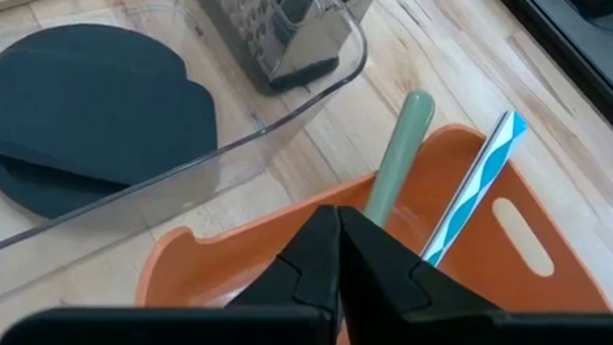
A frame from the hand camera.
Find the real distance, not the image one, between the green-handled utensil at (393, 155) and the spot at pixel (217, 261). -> 10.7 cm
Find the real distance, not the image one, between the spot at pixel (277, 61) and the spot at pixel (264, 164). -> 6.7 cm
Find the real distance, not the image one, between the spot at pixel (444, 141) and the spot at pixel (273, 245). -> 11.3 cm
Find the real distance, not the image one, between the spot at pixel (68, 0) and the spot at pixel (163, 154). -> 13.5 cm
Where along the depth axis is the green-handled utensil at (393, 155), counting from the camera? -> 23.2 cm
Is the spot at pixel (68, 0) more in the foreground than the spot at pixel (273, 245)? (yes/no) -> No
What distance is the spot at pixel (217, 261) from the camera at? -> 20.9 cm
